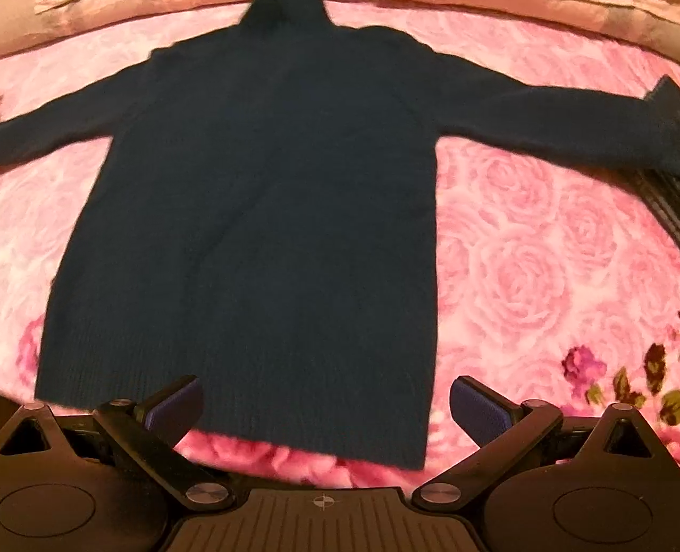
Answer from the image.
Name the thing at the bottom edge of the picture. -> A black robotic gripper
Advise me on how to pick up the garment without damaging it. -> Grip a folded section of the fabric gently and lift slowly so the knit doesn't stretch or snag.
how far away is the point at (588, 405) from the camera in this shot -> Approximately 35.1 cm.
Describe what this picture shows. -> A dark knit sweater with a high collar lies spread out on a pink rose-patterned cover, with a black two-fingered gripper in the foreground.
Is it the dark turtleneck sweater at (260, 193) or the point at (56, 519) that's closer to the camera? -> The point at (56, 519).
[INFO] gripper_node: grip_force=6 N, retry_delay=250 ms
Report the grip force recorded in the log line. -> The recorded grip force is 6 N.
